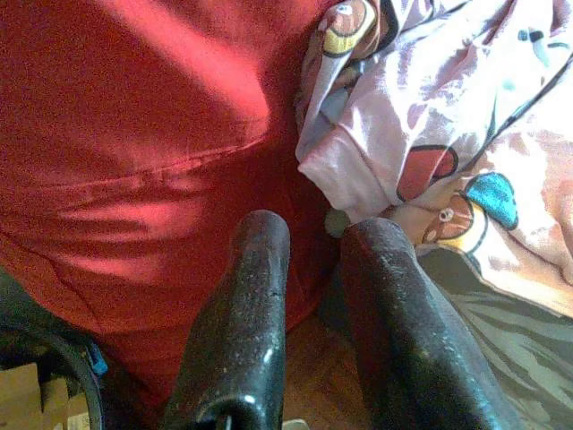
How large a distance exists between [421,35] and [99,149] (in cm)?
28.5

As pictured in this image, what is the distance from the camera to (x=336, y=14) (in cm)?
26.3

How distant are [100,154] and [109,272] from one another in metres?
0.14

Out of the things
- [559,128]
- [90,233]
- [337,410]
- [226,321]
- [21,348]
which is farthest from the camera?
[337,410]

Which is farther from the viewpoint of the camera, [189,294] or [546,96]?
[189,294]

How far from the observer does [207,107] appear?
22.6cm

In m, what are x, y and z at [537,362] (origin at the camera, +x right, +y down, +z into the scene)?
(0.237, 0.137, 0.336)

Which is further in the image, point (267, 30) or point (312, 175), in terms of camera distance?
point (312, 175)

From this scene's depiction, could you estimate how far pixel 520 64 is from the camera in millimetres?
323

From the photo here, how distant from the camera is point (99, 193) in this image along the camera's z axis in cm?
23.8

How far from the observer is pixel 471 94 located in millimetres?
298

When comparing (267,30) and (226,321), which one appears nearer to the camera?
(226,321)

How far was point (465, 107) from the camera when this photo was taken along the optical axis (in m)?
0.30

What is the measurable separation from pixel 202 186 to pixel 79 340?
22.8 centimetres

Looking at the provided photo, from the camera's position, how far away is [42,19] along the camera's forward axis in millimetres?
136

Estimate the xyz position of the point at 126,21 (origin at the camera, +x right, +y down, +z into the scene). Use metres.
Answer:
(-0.067, -0.082, 0.151)

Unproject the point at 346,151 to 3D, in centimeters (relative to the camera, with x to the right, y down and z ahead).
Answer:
(4.9, -5.2, 29.1)

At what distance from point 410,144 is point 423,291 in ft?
0.81

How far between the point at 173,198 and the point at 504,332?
0.33 m

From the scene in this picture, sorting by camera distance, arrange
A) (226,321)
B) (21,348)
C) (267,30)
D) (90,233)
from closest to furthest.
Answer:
(226,321), (267,30), (90,233), (21,348)

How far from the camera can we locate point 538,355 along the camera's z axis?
1.088ft

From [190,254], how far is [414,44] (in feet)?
0.93

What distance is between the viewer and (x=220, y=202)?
1.092 ft
